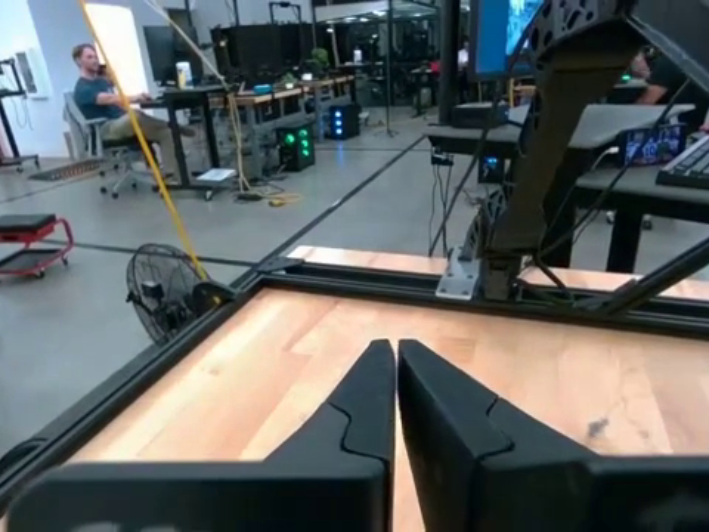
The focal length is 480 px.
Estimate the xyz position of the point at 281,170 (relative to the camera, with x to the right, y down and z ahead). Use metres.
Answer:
(-0.850, -1.100, 5.516)

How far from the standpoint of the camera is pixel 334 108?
6.21 meters

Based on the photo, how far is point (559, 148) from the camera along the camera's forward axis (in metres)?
0.49

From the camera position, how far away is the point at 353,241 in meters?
3.42

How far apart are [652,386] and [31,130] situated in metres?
7.00

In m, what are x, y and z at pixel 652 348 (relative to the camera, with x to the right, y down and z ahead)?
(0.366, 0.101, 0.588)

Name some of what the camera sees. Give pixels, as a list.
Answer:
- person [104, 92]

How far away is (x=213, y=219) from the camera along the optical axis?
4.08 m

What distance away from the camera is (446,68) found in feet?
4.21

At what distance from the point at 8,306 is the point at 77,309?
18.71 inches

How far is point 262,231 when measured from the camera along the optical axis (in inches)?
147.32

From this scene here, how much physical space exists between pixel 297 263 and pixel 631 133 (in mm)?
877

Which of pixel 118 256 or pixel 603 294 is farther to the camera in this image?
pixel 118 256

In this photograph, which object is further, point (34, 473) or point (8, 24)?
point (8, 24)

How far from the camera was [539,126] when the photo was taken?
467mm

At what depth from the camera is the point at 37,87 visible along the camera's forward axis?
560.9 centimetres

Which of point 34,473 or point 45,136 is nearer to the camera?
point 34,473

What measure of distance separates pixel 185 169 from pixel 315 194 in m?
1.43
